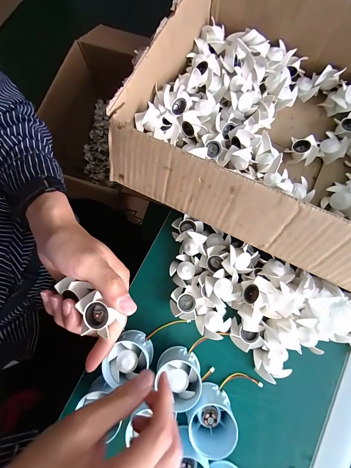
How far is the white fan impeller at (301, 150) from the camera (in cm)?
34.1
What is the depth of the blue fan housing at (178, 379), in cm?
27.9
